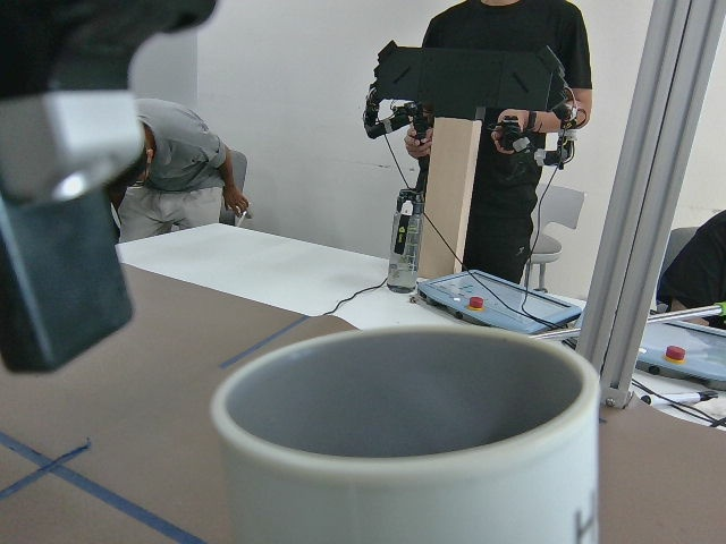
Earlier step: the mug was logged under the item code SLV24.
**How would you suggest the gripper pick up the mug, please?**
Grip its rim or wall gently, keeping it upright.

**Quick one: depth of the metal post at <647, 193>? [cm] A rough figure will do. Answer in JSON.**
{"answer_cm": 53}

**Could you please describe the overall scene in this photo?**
A white mug stands close to the camera on a table partly covered in brown material with strips of blue tape. Behind it, a person in a black T-shirt holds a pair of hand controllers attached to a black rig, near a clear bottle and a tablet-like device with a red button. Another person is bending over on the left, and part of someone else shows at the right edge.

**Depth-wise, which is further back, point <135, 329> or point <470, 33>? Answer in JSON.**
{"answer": "point <470, 33>"}

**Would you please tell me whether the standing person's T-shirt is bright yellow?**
No, it's black.

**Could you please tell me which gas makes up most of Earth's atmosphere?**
Nitrogen

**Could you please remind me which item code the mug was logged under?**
SLV24

